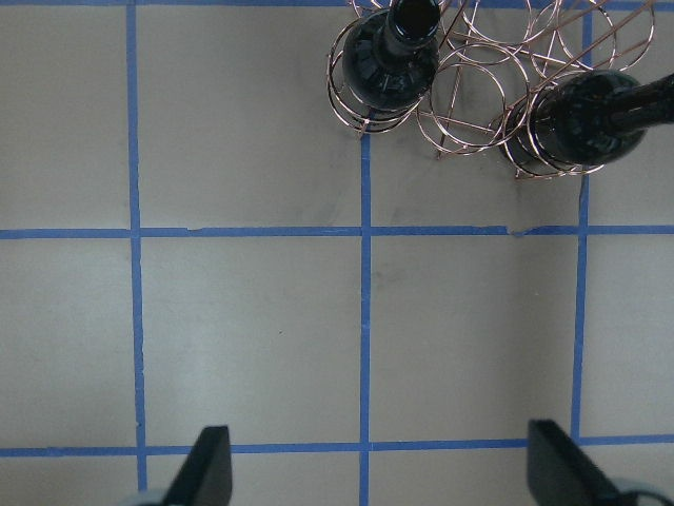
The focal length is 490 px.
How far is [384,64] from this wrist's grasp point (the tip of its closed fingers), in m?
0.251

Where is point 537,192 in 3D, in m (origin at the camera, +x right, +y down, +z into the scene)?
(0.210, -0.062, 0.526)

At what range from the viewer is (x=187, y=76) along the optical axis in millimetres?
504

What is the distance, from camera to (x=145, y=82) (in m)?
0.503

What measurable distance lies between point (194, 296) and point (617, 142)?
1.364 ft

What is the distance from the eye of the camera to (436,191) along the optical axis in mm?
522

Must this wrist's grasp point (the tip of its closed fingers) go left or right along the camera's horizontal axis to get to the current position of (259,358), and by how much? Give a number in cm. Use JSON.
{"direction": "left", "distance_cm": 10.2}

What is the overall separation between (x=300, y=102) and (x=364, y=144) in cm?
8.0

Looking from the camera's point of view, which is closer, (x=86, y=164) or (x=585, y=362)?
(x=86, y=164)

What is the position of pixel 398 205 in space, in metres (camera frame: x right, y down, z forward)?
(0.059, -0.048, 0.522)

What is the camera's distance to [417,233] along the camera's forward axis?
524 millimetres

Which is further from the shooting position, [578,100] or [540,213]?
[540,213]

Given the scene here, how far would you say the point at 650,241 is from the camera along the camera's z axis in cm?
53.5

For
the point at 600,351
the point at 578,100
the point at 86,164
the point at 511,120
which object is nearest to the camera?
the point at 578,100

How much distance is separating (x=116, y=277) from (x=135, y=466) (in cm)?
20.9

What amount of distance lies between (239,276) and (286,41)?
251 mm

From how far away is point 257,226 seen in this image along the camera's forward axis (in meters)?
0.518

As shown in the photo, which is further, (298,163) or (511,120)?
(298,163)

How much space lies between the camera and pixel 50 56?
49.8 cm

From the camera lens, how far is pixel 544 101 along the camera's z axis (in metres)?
0.398

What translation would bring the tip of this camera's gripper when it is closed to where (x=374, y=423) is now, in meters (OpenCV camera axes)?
(0.023, 0.132, 0.378)

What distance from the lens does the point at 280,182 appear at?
51.5 cm

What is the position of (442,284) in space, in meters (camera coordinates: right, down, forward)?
(0.108, 0.037, 0.529)

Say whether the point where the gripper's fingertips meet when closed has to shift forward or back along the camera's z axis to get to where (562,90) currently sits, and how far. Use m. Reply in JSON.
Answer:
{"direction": "forward", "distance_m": 0.218}

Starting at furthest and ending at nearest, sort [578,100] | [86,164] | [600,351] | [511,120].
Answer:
1. [600,351]
2. [86,164]
3. [511,120]
4. [578,100]

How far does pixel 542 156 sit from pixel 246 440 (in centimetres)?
41.7

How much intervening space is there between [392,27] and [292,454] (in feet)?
1.473
